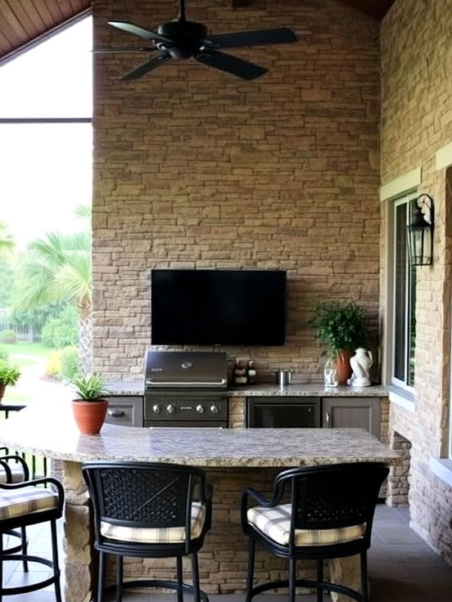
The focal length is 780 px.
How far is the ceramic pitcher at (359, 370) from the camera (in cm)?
637.9
